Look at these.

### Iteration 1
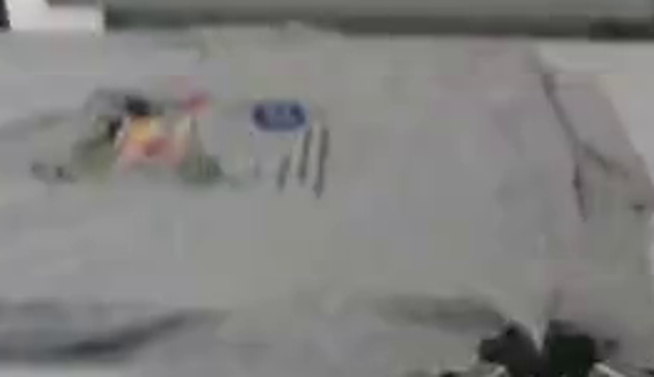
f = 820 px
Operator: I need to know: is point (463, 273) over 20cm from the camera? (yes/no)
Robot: Yes
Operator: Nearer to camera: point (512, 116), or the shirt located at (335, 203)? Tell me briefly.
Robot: The closer one is the shirt located at (335, 203).
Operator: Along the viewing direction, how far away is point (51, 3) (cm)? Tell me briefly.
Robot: I'd say 121.9cm.
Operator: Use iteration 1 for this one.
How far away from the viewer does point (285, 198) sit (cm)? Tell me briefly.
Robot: Roughly 40.2cm.
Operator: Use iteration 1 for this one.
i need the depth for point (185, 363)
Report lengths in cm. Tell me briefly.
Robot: Point (185, 363) sits about 28.5cm away.

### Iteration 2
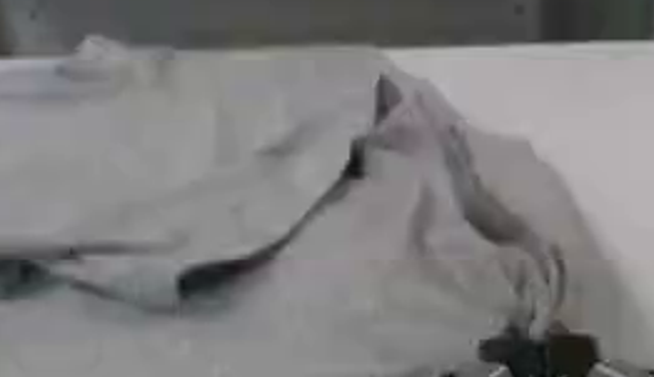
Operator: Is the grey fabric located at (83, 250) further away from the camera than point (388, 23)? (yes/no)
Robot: No
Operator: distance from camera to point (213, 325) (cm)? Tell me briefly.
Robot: I'd say 26.9cm.
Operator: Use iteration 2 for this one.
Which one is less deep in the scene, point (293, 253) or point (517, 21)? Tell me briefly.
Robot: Point (293, 253), it seems.
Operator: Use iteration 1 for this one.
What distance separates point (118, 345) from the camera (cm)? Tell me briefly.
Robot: Close to 30.8cm.
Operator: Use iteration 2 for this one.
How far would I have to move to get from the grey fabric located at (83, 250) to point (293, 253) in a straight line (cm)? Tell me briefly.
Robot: The distance is about 7.1cm.
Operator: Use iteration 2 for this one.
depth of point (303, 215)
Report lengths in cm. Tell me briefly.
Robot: Roughly 31.7cm.
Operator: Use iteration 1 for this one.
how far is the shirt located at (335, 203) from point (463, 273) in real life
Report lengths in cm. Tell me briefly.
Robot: I get 8.5cm.
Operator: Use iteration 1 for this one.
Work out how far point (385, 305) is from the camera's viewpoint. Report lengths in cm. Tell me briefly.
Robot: 31.0cm from the camera.
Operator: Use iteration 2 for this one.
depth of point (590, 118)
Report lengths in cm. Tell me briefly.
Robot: Around 42.5cm.
